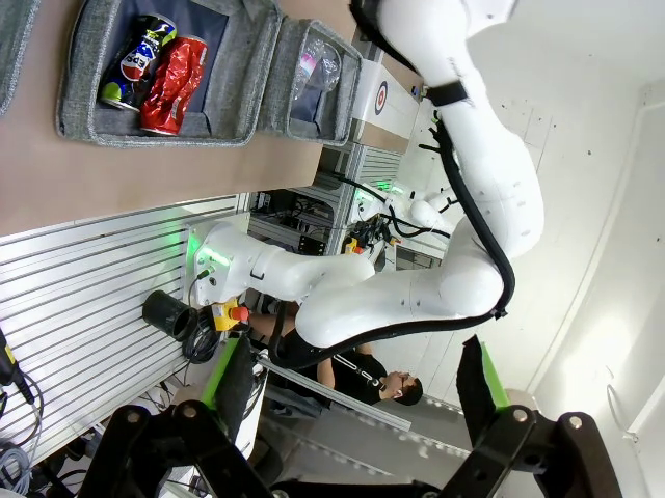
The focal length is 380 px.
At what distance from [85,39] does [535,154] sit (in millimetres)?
3322

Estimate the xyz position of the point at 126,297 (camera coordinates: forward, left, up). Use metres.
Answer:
(0.677, 0.426, -0.088)

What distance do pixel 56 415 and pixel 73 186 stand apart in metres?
0.509

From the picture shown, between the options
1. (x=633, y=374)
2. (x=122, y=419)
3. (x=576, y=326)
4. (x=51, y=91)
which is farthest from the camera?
(x=576, y=326)

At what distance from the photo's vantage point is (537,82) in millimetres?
2691

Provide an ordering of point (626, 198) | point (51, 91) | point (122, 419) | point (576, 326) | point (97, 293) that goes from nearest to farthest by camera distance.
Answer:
point (122, 419) → point (51, 91) → point (97, 293) → point (626, 198) → point (576, 326)

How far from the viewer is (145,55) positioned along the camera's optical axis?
330 millimetres

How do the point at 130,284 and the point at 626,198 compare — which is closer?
the point at 130,284

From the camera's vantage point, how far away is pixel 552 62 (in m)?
2.568

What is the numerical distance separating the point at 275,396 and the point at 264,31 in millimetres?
2468

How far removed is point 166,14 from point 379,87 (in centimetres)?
149.2

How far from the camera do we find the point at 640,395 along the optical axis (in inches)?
57.78

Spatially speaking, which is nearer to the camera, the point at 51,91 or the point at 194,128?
the point at 51,91

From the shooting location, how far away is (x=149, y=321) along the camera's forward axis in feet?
2.445

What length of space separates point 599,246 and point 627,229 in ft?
1.416

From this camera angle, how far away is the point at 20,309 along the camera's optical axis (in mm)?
438

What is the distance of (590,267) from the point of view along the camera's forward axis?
112.59 inches

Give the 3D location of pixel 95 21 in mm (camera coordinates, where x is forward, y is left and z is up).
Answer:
(252, 228, 219)

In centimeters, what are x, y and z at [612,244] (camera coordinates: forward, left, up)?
(260.3, -234.3, 8.0)

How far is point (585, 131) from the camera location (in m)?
2.623

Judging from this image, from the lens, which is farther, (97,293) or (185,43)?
(97,293)

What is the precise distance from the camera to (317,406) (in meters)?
2.495

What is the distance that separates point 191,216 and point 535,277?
3164 mm
